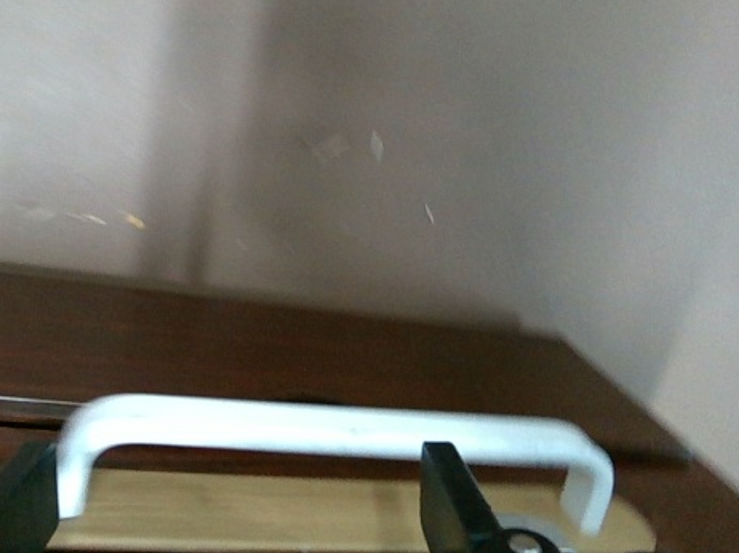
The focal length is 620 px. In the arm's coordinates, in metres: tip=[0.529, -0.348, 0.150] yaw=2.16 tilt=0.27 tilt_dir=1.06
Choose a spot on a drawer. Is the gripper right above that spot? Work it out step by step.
Drawer: at (242, 385)
Spot straight below the gripper: (238, 445)
Gap right in the picture ~ 0.005 m
Gap up in the picture ~ -0.024 m (measured parallel to the ground, though from here the point appears above the landing spot)
Picture right, in the arm's axes = (cos(yaw), sin(yaw)) = (cos(2.16), sin(2.16)) = (-0.556, 0.831)
Picture up, in the arm's axes = (-sin(yaw), cos(yaw)) = (-0.831, -0.556)
Move = gap right * picture right + gap up * picture up = 0.005 * (-0.556, 0.831) + (-0.024) * (-0.831, -0.556) = (0.017, 0.017) m
New position = tip + move = (0.529, -0.348) + (0.017, 0.017) = (0.546, -0.331) m
Distance to move = sqrt(0.017**2 + 0.017**2) = 0.024 m
Lined up (within 0.02 m)? 0.024 >= 0.02, so no
